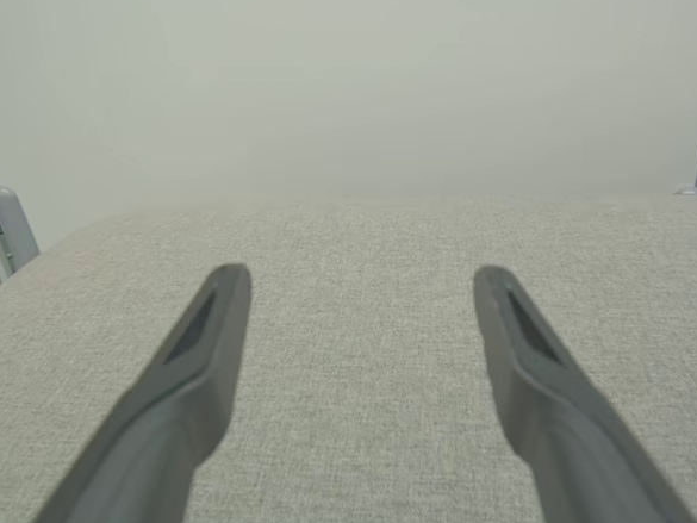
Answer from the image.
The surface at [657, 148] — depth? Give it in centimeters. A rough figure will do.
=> Depth: 70 centimeters.
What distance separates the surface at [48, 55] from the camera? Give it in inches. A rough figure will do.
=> Estimated at 31 inches.
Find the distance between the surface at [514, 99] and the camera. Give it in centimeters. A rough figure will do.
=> 70 centimeters or so.
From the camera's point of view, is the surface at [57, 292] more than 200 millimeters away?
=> Yes.
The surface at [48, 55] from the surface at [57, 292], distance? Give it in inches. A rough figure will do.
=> Straight line: 21 inches.
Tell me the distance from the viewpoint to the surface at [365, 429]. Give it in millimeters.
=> Close to 251 millimeters.
